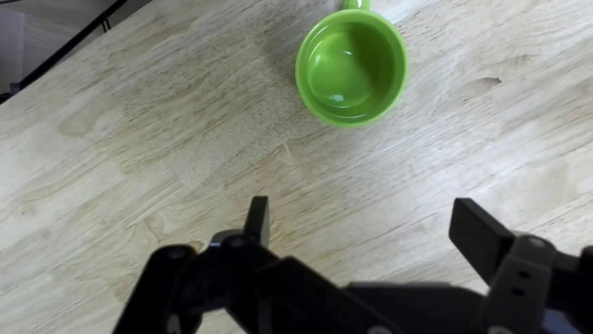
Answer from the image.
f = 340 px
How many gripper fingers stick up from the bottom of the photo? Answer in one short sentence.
There are two gripper fingers.
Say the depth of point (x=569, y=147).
0.358 m
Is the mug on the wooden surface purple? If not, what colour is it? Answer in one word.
Green
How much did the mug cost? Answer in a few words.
Can't tell from the photo.
